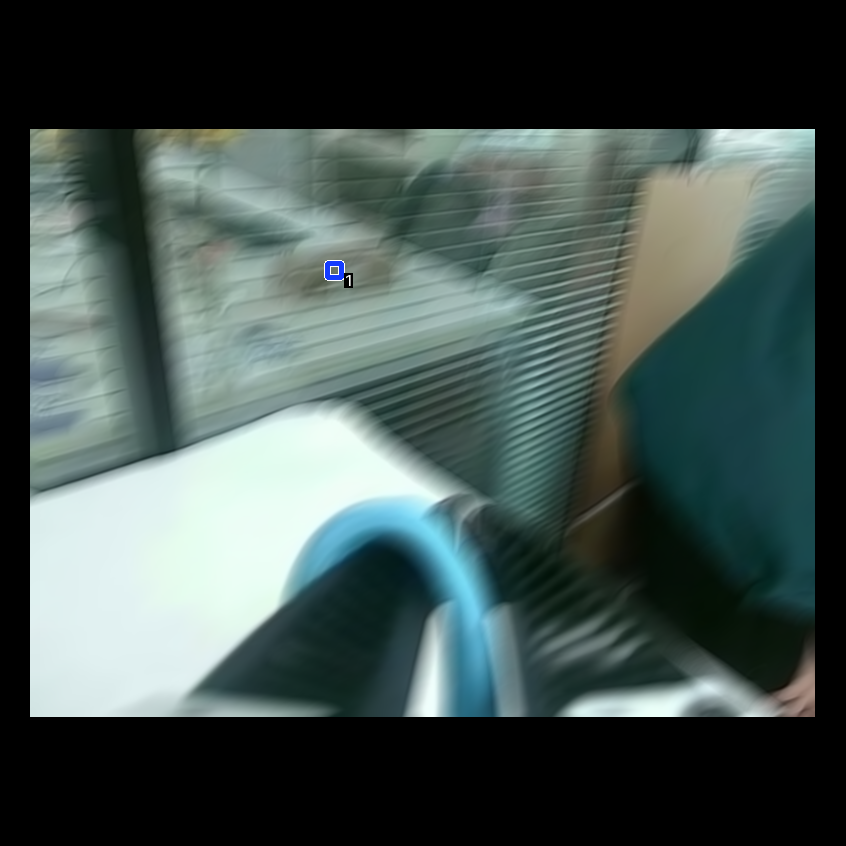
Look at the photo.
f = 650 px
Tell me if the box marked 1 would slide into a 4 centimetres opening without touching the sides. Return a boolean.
false

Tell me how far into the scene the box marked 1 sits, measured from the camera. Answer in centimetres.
75.6 centimetres

